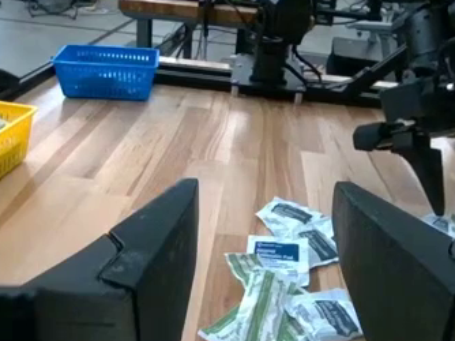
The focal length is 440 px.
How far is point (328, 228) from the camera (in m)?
0.412
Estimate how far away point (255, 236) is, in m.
0.390
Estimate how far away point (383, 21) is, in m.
1.614
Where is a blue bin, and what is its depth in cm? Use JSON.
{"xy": [108, 72], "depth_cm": 65.9}
